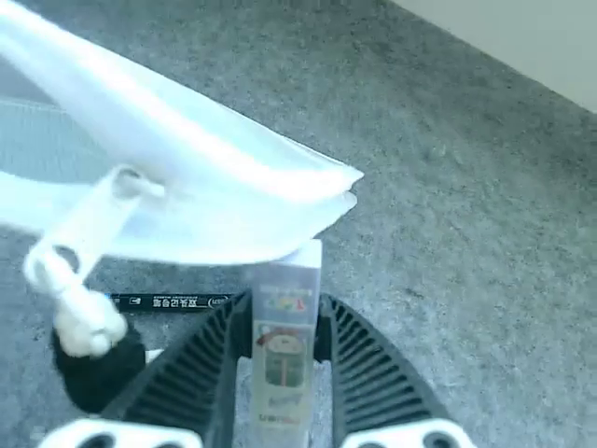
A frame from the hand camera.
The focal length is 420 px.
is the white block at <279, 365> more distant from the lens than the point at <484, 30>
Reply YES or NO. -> NO
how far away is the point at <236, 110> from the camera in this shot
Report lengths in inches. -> I'd say 12.7 in.
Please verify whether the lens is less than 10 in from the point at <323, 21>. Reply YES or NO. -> NO
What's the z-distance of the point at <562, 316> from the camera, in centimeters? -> The camera is 27.1 cm from the point at <562, 316>.
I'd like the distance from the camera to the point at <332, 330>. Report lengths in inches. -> It's roughly 4.3 in from the lens.
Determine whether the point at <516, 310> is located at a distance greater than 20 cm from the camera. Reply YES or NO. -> YES
